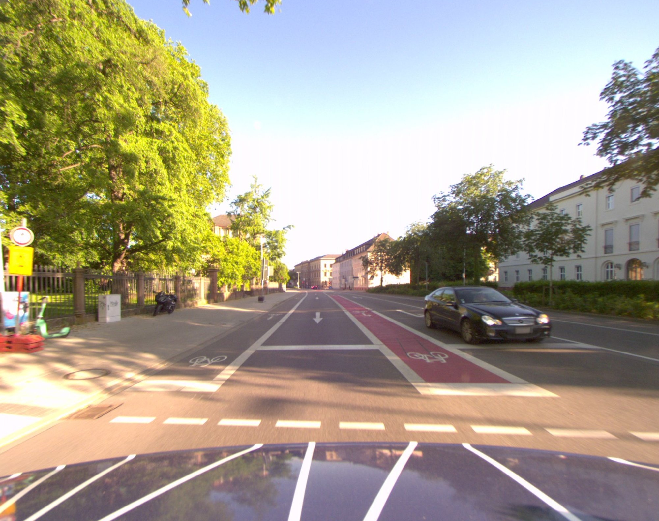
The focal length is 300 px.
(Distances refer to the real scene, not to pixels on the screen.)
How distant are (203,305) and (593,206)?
46486 millimetres

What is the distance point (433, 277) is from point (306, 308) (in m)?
36.7

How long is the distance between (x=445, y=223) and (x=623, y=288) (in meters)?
11.7

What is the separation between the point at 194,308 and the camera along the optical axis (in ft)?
61.0

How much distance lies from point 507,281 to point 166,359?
61368mm

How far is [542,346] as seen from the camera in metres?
7.21

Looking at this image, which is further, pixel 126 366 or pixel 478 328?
pixel 478 328

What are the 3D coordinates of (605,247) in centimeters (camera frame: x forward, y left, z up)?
(3806, -3252, 127)

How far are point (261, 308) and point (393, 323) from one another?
1177 cm

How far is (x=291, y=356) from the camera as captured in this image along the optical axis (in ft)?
22.7

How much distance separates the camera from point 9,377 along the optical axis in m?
5.00

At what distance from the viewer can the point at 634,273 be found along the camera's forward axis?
117 feet

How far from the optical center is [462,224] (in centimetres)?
2486

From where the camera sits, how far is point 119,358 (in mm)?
6681

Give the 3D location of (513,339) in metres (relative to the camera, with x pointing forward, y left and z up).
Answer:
(6.70, -4.02, -1.75)

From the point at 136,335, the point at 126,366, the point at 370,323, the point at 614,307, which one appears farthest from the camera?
the point at 614,307

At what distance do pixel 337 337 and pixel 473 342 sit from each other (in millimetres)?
4028

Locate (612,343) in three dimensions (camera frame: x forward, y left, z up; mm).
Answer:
(8106, -7343, -2197)

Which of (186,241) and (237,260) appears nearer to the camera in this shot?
(186,241)

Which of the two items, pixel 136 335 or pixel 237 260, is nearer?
pixel 136 335

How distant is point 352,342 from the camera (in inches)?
337

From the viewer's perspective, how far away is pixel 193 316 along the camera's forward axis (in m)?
14.5

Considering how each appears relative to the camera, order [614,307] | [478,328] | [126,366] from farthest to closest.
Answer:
1. [614,307]
2. [478,328]
3. [126,366]
